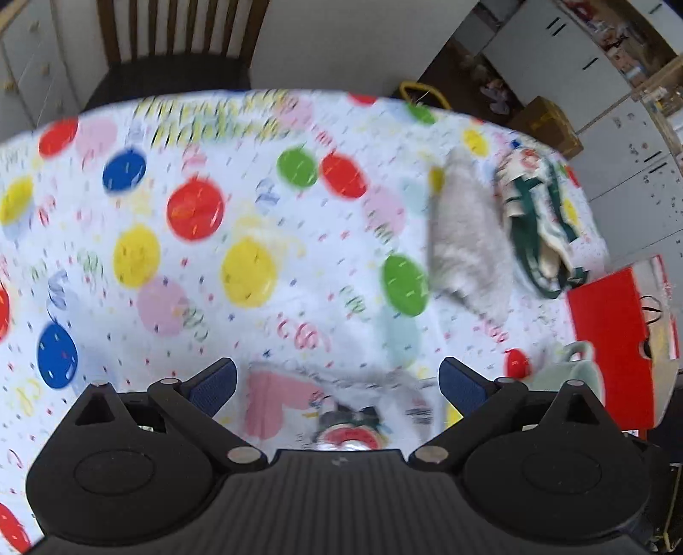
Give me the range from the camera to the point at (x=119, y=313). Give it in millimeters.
That's 173 mm.

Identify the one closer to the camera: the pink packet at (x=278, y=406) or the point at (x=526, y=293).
I'd say the pink packet at (x=278, y=406).

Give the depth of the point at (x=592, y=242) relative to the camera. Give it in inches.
I'd say 16.6 in.

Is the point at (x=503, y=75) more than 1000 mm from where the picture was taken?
Yes

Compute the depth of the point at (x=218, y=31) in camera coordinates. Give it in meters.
I'd estimate 0.593 m.

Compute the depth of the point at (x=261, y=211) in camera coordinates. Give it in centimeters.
Its depth is about 22.6 cm.

